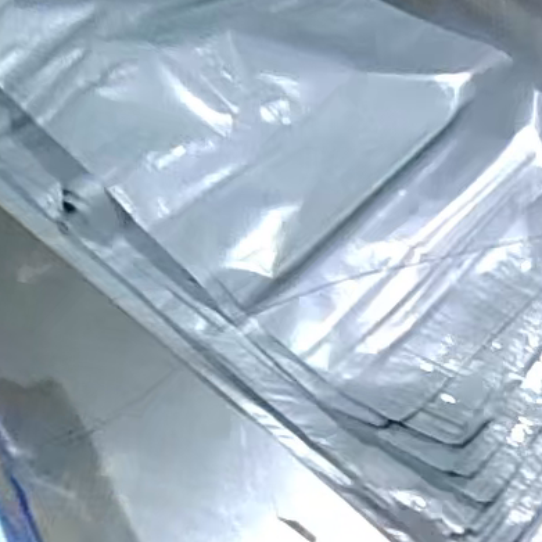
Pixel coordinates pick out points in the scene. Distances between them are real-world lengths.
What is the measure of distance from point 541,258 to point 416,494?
21.6 cm

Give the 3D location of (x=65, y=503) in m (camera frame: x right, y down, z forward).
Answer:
(-0.125, 0.144, 0.527)

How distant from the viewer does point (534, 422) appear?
0.52 metres

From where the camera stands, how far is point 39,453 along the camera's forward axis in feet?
1.80

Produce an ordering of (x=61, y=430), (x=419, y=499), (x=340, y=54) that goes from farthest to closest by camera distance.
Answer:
(x=340, y=54) > (x=61, y=430) > (x=419, y=499)

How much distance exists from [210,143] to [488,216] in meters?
0.24

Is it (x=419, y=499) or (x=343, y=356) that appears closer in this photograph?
(x=419, y=499)

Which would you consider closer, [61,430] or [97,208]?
[61,430]

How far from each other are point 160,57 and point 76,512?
38.3cm

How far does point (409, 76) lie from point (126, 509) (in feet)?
1.35

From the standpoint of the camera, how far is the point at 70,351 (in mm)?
597

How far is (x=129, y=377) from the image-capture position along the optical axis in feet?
1.90

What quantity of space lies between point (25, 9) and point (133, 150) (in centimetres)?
20.8

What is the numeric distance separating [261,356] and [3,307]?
0.20 m

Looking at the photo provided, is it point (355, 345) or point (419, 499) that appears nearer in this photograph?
point (419, 499)

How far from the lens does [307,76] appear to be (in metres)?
0.69

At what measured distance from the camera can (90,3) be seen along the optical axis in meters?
0.74

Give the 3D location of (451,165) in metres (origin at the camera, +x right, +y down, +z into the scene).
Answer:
(0.150, -0.088, 0.647)

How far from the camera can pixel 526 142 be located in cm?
65.2

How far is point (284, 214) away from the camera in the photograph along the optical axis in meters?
0.63

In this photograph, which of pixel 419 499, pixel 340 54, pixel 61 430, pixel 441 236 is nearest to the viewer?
pixel 419 499

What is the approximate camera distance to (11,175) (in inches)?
27.50

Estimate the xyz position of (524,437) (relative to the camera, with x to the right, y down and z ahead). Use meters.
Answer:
(0.168, 0.110, 0.517)
